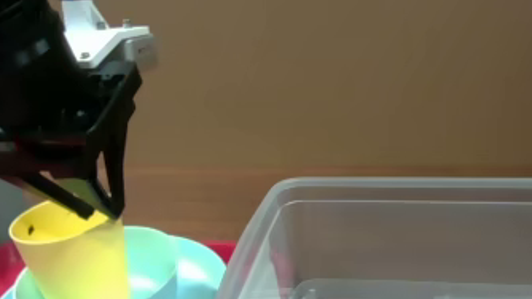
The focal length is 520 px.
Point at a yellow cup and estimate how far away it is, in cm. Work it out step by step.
Pixel: (70, 245)
Opposite edges: (27, 264), (124, 255)
Size in pixels = sqrt((124 - 27)^2 + (264 - 255)^2) = 97 px
True size ≈ 6.2 cm
Distance from the camera = focal length * true size / size in pixels = 520 * 6.2 / 97 = 33.2 cm
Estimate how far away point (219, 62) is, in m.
0.61
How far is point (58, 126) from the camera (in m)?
0.26
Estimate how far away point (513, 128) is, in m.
0.57
